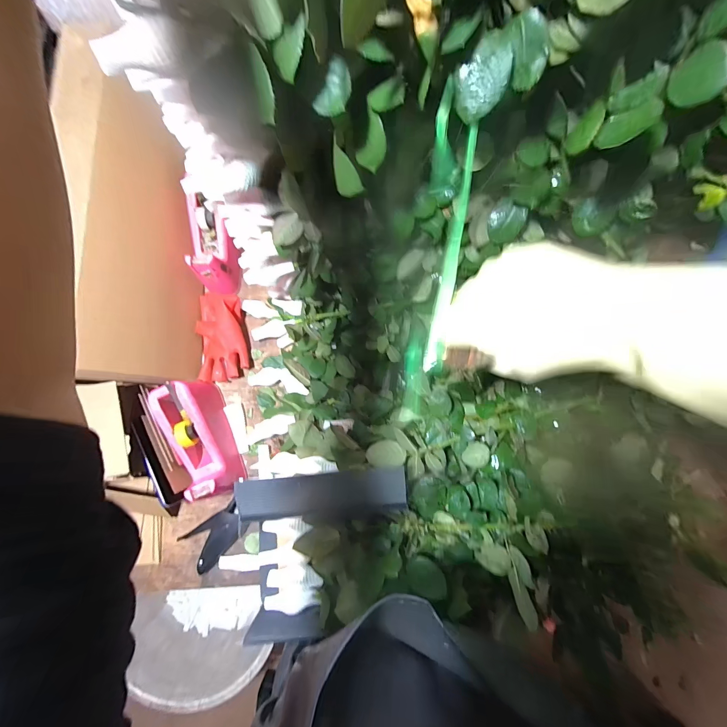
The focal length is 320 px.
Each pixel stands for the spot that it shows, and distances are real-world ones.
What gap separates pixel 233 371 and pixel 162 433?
5.96 inches

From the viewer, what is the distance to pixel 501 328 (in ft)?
0.863

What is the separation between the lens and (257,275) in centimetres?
48.1

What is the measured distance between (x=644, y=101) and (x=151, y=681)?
1.735 metres

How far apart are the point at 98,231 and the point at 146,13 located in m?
0.346

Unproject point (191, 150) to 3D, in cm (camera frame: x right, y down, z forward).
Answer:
(-18.2, -22.6, 33.6)

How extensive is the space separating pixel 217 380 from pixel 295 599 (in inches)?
14.87

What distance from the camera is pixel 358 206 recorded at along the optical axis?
1.332ft

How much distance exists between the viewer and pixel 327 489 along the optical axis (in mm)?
395

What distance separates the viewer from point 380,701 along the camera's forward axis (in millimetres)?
226

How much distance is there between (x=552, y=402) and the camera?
1.585 ft

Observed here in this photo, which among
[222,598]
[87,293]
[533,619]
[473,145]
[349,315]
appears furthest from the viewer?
[222,598]

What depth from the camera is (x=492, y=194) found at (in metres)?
0.409

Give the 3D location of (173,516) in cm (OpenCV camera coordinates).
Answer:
(-34.2, 27.5, 57.2)

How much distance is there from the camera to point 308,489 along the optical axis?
39.3 centimetres

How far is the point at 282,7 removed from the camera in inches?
8.26

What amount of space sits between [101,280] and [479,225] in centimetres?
53.6

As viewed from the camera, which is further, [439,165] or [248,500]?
[248,500]

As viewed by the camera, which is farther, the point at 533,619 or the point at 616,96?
the point at 533,619

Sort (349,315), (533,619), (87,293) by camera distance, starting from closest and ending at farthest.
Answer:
1. (533,619)
2. (87,293)
3. (349,315)

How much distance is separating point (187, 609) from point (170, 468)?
3.364 feet

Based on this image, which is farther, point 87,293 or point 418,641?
point 87,293

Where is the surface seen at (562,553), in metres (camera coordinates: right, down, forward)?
(0.278, 0.265, 0.444)
